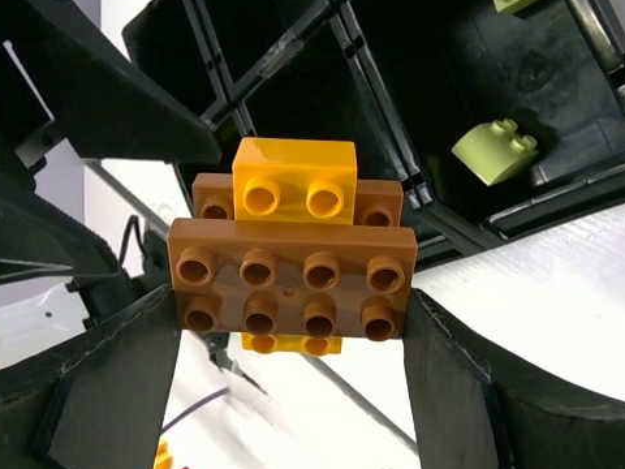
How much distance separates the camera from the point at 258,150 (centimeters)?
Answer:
13.3
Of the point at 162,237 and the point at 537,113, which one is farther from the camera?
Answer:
point at 162,237
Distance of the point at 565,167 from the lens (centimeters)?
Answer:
30.9
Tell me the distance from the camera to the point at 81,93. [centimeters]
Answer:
18.5
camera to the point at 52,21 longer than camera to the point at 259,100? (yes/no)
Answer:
No.
